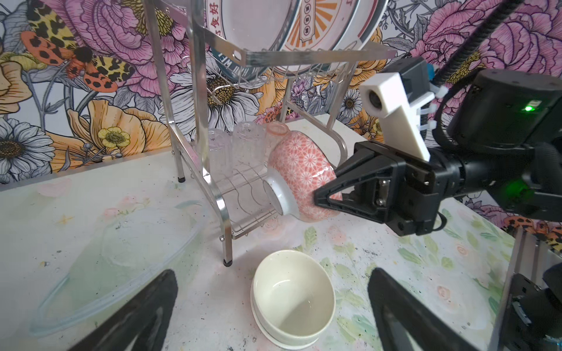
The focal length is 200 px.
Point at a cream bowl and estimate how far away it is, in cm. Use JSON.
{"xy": [293, 297], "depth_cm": 33.0}
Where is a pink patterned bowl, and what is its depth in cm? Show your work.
Location: (299, 167)
Opposite edges: (265, 178), (335, 174)
Size in pixels = √((335 − 265)² + (178 − 174)²) = 70 px
Physical size ≈ 7.6 cm
Distance = focal length × physical size / size in pixels = 200 × 7.6 / 70 = 21.7 cm
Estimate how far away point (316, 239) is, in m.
0.430
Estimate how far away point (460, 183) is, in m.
0.206
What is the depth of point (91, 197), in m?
0.409
